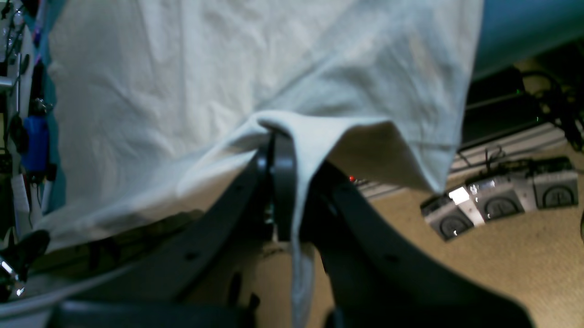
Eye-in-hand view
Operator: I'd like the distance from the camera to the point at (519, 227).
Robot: roughly 0.678 metres
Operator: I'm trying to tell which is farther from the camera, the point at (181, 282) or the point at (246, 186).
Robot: the point at (246, 186)
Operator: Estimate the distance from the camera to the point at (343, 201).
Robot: roughly 0.078 metres
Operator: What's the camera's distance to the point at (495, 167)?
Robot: roughly 0.695 metres
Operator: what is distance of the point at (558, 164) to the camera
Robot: roughly 0.626 metres
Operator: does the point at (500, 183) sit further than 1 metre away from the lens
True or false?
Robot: false
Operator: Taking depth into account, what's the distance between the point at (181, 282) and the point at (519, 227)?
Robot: roughly 0.913 metres
